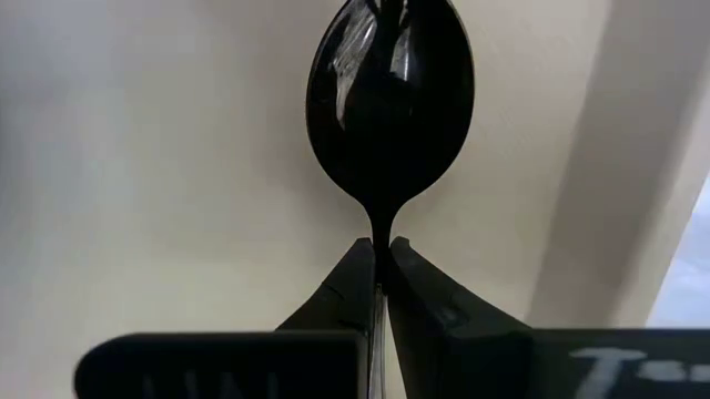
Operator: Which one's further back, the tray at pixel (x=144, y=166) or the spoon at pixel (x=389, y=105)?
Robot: The tray
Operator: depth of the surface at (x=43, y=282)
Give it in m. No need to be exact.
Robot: 0.14 m
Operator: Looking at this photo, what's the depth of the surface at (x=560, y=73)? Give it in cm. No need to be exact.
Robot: 10 cm
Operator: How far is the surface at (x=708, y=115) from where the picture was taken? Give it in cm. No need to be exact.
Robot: 9 cm
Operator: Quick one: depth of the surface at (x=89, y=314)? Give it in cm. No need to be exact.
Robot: 14 cm
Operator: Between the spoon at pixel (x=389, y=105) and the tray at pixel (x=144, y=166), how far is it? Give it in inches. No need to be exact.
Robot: 3 in
